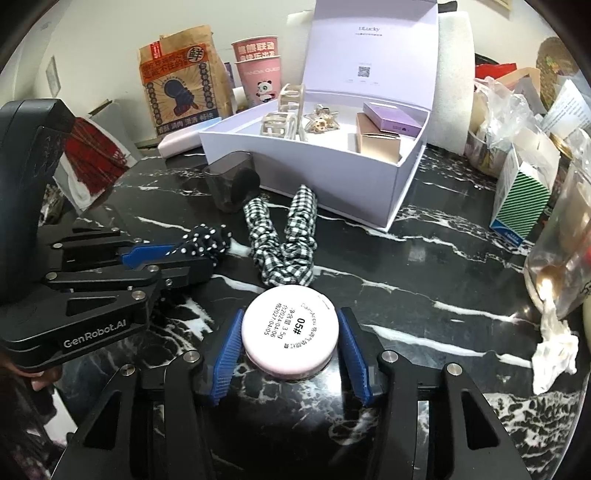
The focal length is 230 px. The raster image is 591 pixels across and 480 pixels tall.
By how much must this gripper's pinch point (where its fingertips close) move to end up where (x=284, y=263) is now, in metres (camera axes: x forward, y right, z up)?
(0.006, -0.005, 0.030)

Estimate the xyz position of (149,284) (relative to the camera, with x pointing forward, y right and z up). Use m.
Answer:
(0.103, -0.075, -0.017)

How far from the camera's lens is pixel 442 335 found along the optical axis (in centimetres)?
11.2

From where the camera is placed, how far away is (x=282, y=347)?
9.9 cm

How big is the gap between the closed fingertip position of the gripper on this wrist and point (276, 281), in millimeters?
22

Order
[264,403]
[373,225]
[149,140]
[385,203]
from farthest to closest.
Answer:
[149,140]
[373,225]
[385,203]
[264,403]

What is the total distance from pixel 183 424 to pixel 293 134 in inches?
10.33

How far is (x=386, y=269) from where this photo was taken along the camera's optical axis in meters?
0.149

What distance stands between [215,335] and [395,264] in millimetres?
127

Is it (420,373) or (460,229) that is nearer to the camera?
(420,373)

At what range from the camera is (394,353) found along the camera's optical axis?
7.6 cm

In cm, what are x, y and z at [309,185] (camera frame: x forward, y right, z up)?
(18.7, 1.5, 5.7)

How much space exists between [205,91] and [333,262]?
0.400m

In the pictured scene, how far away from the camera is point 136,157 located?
0.797 metres

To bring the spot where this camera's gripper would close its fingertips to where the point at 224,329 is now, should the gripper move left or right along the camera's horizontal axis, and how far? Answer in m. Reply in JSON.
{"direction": "left", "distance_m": 0.031}

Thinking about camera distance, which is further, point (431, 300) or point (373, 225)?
point (373, 225)

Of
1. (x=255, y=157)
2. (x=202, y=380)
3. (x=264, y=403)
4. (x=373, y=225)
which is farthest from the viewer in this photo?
(x=255, y=157)

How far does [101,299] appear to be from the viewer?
0.244 ft

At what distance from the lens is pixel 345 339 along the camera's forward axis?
0.099 m

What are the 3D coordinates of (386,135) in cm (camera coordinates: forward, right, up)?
(20.4, 10.2, 12.5)

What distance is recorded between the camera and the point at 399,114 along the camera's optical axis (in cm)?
21.9

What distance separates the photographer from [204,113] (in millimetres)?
360

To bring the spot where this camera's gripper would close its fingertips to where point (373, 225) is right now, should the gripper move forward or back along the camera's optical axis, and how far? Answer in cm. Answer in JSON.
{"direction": "forward", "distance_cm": 4.5}

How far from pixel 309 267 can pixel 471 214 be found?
0.184 metres

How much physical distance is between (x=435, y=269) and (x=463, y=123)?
24.7 cm

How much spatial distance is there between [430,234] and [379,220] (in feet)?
0.159

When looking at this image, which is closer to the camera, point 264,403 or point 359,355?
point 359,355
